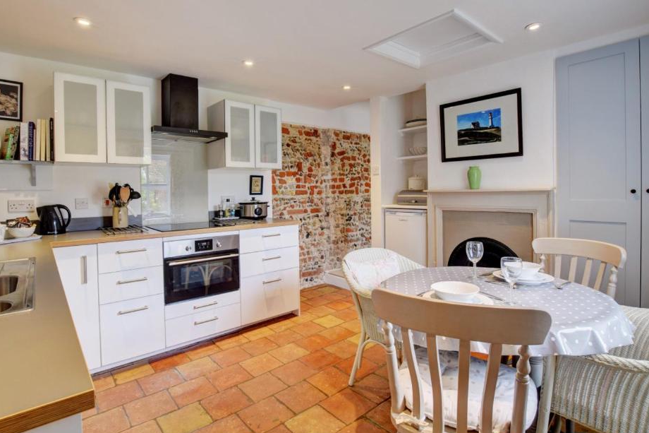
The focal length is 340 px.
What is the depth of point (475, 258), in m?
1.728
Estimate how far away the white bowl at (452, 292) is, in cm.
150.7
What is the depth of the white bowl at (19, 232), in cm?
228.7
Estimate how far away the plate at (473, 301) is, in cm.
139.7
